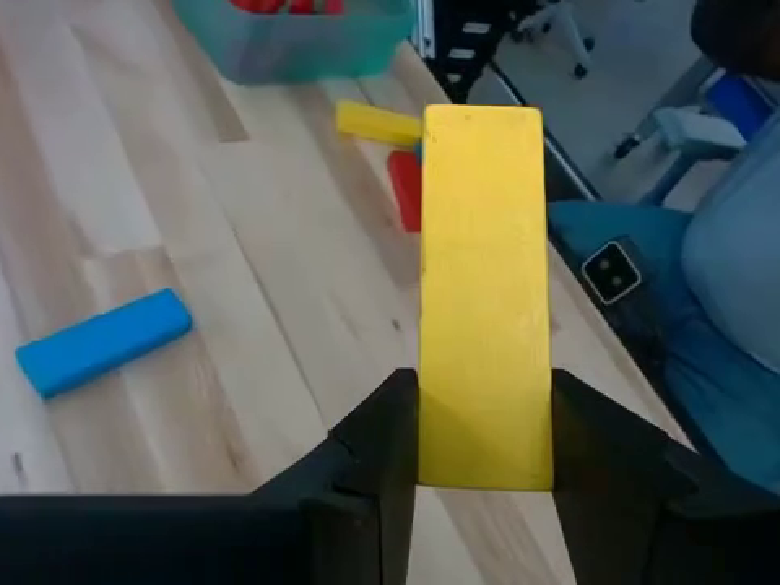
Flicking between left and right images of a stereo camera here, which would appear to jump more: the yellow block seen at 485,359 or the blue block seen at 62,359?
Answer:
the yellow block
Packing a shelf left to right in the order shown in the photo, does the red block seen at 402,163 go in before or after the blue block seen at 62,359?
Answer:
after
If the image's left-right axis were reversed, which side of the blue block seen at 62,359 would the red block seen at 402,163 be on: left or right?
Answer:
left
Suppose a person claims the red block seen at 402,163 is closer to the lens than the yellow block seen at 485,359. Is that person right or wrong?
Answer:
wrong
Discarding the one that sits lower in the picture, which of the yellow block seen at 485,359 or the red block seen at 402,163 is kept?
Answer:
the red block
